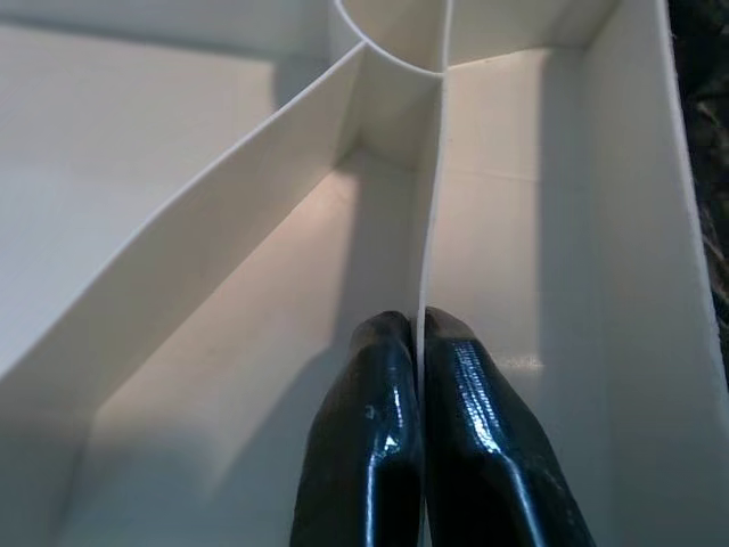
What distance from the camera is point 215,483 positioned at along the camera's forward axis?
0.10 metres

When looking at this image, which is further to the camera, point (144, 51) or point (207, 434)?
point (144, 51)

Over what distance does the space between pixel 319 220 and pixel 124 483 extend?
74mm

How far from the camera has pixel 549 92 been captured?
0.14 m

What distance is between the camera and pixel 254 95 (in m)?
0.13

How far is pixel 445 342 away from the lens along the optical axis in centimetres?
7.5

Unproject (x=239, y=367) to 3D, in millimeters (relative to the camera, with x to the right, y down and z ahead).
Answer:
(-30, 23, 106)

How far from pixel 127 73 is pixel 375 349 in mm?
117

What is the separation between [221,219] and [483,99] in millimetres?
85

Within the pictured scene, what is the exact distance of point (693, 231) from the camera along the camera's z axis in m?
0.09

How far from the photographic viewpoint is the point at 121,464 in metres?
0.10

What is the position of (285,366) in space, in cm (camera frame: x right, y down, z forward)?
(-2.0, 2.2, 10.7)

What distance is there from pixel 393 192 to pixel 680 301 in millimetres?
71

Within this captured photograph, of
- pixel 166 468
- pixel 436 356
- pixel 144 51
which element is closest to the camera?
pixel 436 356

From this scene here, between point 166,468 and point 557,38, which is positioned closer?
point 166,468

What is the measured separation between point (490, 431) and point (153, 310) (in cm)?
7.2

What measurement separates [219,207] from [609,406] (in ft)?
0.32

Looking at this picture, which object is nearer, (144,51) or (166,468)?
(166,468)

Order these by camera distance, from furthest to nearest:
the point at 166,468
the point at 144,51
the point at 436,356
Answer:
the point at 144,51
the point at 166,468
the point at 436,356

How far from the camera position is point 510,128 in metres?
0.14

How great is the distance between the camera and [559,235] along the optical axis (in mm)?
123

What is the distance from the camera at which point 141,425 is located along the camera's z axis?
0.10 meters

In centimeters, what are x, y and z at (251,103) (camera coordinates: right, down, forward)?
(-3.4, -4.7, 13.2)
